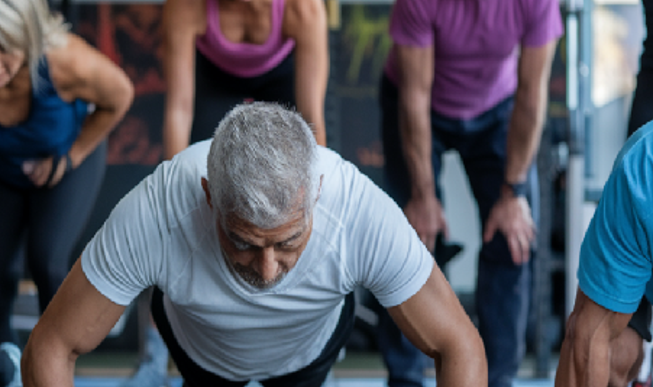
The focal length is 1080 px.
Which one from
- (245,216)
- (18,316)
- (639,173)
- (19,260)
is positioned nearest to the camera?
(245,216)

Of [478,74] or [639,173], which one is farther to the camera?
[478,74]

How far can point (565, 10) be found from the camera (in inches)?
168

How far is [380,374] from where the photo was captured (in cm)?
419

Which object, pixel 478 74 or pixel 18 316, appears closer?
pixel 478 74

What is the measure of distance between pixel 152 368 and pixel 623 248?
73.4 inches

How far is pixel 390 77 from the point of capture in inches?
122

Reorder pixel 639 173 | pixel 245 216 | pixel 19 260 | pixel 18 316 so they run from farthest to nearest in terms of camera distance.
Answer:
pixel 18 316
pixel 19 260
pixel 639 173
pixel 245 216

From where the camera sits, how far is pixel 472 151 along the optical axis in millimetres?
3067

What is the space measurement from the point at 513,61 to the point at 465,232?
3.89 m

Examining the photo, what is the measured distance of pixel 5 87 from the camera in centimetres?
262

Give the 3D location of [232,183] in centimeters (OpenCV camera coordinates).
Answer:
(-14, -1, 158)

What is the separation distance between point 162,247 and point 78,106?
1.11 m

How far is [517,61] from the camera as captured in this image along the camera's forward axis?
124 inches

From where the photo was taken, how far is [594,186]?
5.51 meters

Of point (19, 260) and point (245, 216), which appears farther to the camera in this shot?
point (19, 260)

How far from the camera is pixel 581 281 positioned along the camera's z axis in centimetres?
192

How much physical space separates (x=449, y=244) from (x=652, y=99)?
0.90 metres

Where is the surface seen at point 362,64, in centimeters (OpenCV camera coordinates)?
(21, -77, 650)

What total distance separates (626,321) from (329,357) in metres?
0.59

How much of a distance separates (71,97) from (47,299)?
1.72 feet

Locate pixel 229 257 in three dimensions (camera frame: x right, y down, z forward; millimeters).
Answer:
(-155, 102, 1727)

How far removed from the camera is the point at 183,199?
1774 millimetres
